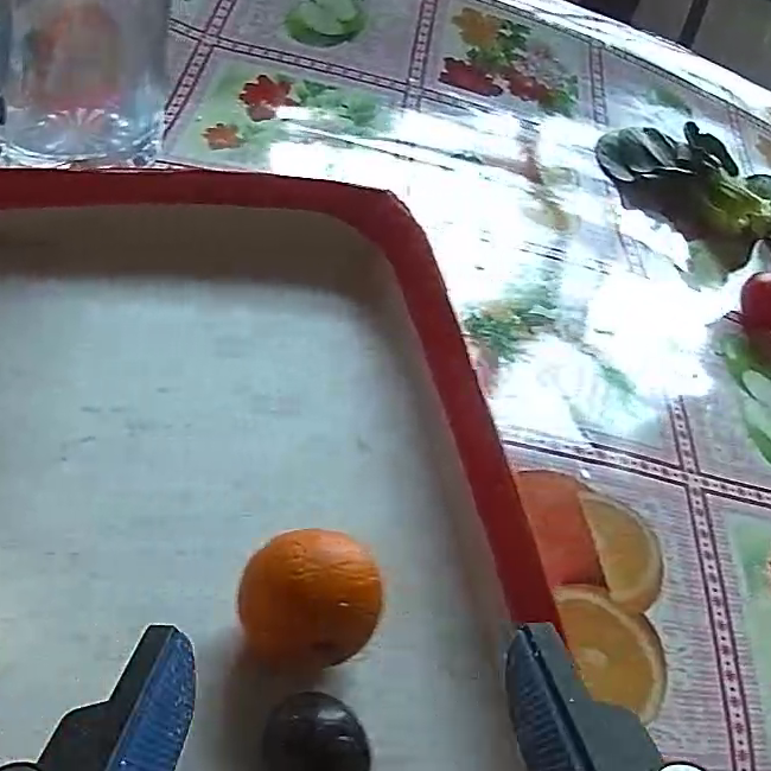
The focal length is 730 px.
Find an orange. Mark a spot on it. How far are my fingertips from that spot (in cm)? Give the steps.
Where the fingertips would meet: pixel (346, 642), depth ≈ 13.1 cm
Orange: pixel (308, 586), depth ≈ 16.2 cm
Forward = object depth - fingertip depth = 16.2 - 13.1 = 3.1 cm
Right of the fingertips ≈ -0.8 cm
Down from the fingertips ≈ -0.5 cm
Distance = sqrt(forward^2 + right^2 + down^2) = sqrt(3.1^2 + (-0.8)^2 + (-0.5)^2) = 3.2 cm
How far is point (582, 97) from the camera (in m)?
0.424
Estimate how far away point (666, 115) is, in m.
0.440
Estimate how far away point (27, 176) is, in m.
0.243
